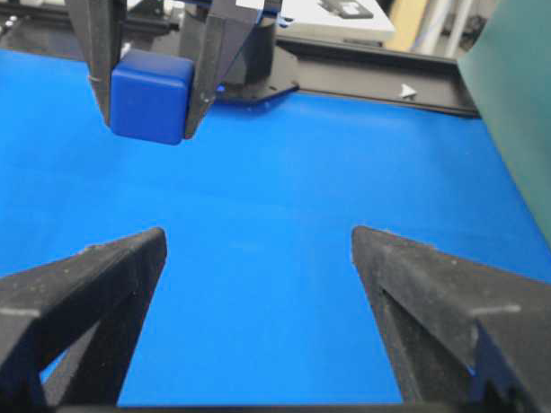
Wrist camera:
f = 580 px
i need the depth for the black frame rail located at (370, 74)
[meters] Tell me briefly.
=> 0.853 m.
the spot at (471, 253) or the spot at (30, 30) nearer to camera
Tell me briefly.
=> The spot at (471, 253), I think.
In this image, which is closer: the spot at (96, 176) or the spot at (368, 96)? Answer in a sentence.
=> The spot at (96, 176) is closer to the camera.
